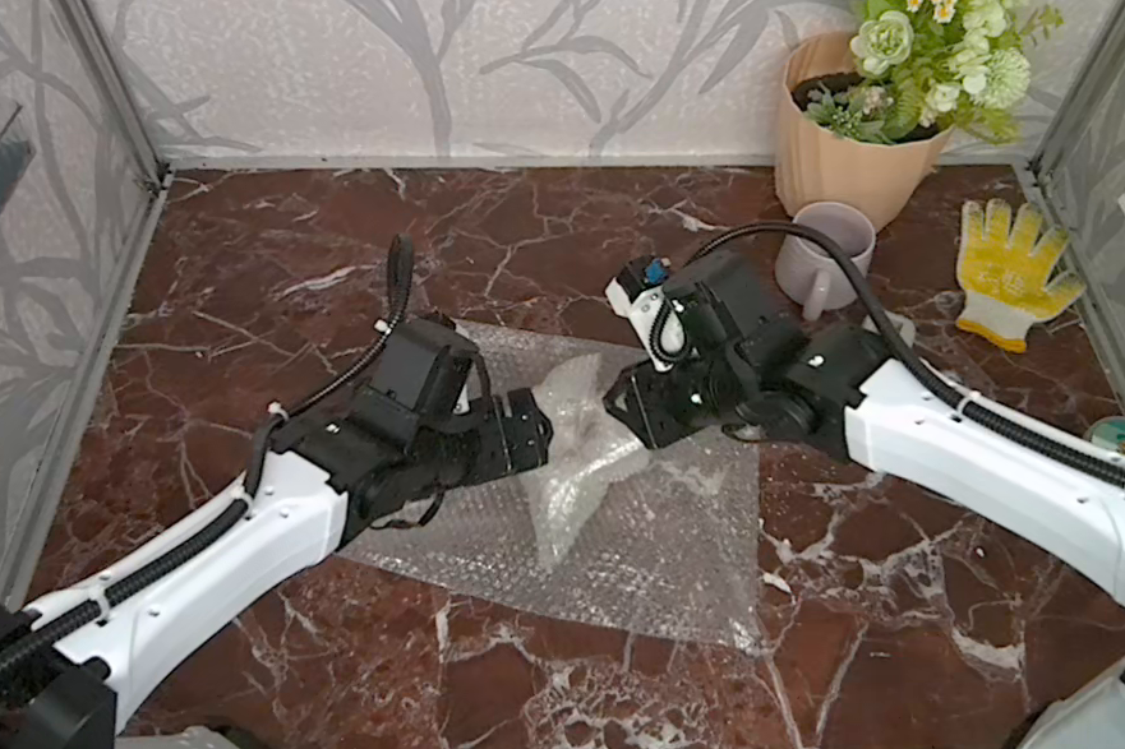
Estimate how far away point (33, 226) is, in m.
1.023
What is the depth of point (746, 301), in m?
0.645
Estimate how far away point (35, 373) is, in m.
1.026
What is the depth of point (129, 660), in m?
0.443
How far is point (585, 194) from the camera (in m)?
1.203
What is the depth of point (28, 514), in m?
0.978
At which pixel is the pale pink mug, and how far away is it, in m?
(808, 272), 1.034 m
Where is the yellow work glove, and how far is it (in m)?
(1004, 273), 1.113 m
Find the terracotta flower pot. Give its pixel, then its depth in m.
(816, 163), 1.051 m
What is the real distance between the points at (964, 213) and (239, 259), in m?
0.896
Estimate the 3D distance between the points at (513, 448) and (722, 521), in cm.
27.2
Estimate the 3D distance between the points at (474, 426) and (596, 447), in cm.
15.4
